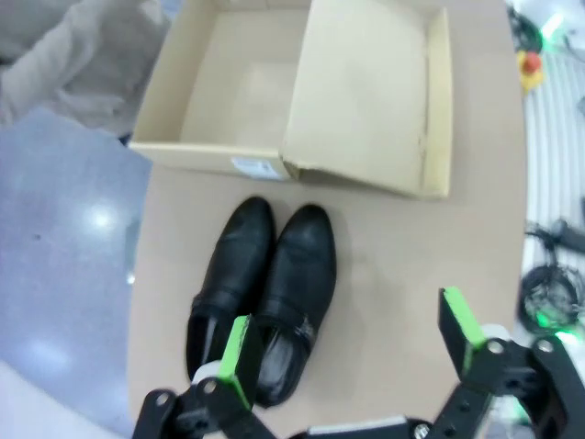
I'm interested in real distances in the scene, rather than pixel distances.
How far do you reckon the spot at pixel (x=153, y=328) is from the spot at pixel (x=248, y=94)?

40.8 centimetres

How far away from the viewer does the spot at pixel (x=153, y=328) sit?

48.1 centimetres

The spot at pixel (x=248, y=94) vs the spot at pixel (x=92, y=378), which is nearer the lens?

the spot at pixel (x=248, y=94)

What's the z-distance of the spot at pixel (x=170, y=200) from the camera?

50.6 centimetres

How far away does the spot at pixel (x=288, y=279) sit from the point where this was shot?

40.6 centimetres

